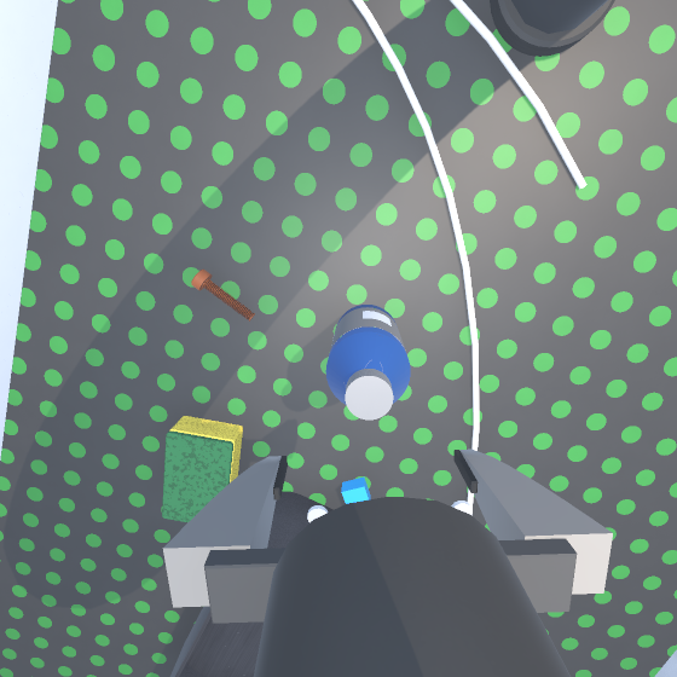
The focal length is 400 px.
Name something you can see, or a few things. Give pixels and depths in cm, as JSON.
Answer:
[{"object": "bottle", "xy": [368, 362], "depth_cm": 26.5}, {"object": "bolt", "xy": [220, 293], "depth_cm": 37.6}, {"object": "block", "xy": [356, 491], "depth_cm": 42.1}, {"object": "sponge", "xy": [198, 464], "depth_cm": 39.7}]

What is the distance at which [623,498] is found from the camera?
0.42 metres

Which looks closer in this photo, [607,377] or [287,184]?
[287,184]

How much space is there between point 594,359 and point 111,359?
1.584ft

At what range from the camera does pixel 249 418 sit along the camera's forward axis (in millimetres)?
424

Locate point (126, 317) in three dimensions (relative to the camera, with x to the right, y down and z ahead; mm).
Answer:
(-213, -21, 401)

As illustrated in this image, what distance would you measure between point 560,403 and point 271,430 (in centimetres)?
29.7

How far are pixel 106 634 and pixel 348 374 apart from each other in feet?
1.77

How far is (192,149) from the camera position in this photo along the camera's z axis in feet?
1.17

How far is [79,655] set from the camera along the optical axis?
0.53 meters

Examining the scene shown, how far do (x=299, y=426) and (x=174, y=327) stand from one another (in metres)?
0.16

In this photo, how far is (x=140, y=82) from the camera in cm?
34.3

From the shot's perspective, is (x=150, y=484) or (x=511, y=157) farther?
(x=150, y=484)

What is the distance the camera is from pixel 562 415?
15.88 inches

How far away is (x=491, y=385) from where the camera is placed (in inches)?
15.71

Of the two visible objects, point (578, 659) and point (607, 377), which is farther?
point (578, 659)

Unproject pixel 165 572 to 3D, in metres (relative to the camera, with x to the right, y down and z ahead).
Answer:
(-0.211, 0.285, 0.487)

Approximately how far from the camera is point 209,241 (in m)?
0.38
